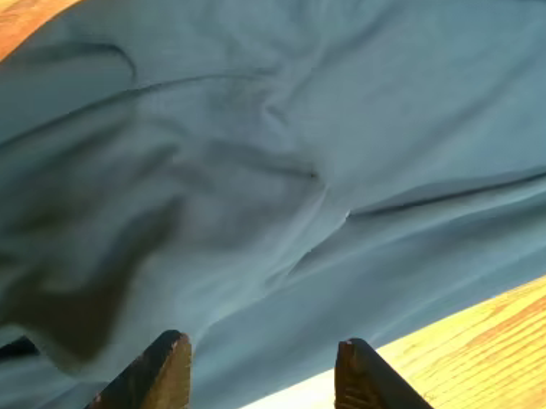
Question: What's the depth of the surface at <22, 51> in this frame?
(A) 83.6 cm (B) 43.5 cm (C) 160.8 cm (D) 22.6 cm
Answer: D

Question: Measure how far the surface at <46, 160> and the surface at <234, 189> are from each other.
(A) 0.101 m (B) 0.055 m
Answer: A

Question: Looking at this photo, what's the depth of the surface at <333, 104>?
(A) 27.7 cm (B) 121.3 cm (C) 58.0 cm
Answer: A

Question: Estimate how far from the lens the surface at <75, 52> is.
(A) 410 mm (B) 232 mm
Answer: B

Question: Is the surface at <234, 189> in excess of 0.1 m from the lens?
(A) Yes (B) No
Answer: A

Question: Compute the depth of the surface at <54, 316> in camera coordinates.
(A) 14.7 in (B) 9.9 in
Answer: B

